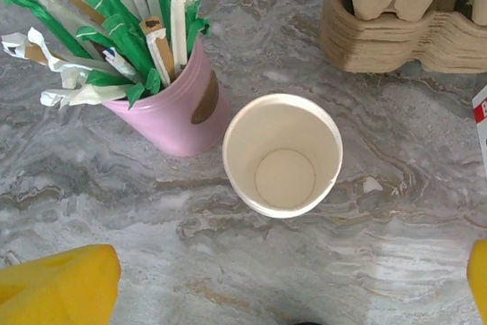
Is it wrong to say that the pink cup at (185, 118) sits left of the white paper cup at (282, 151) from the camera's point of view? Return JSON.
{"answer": "no"}

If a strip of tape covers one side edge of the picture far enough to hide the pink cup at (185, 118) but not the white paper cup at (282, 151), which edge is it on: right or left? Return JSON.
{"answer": "left"}

